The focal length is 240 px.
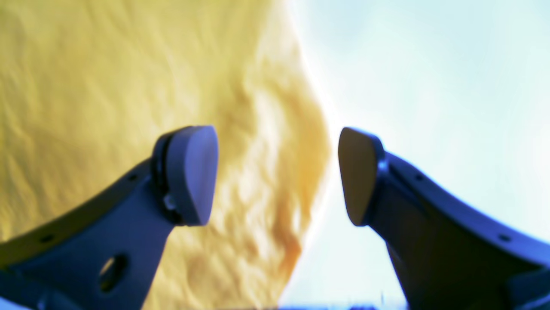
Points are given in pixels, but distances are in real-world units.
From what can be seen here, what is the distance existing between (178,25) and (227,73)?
5.3 centimetres

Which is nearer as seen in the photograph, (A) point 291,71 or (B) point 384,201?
(B) point 384,201

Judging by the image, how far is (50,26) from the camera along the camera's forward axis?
0.595 feet

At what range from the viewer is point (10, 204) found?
0.187 meters

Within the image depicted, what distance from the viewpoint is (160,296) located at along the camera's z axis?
18.4cm

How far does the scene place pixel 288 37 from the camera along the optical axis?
0.599 feet

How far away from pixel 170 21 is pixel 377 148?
0.185m

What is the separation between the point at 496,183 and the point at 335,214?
131 millimetres

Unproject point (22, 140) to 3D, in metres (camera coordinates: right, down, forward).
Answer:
(-0.204, -0.012, 0.186)

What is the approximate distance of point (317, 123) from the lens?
0.184 metres

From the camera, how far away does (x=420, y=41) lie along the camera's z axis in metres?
0.185

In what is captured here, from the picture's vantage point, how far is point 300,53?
18.3cm

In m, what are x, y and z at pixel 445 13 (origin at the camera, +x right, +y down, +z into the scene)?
(0.134, -0.111, 0.183)

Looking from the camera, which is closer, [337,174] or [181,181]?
[181,181]

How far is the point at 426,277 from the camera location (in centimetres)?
6.4

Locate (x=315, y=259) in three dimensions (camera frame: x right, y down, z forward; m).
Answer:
(0.032, 0.083, 0.187)

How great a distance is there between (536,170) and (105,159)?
34.4 cm

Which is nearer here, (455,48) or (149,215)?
(149,215)

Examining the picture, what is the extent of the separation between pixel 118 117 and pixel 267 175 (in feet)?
0.411

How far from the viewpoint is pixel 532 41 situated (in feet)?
0.599

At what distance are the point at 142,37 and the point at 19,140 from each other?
0.424 ft
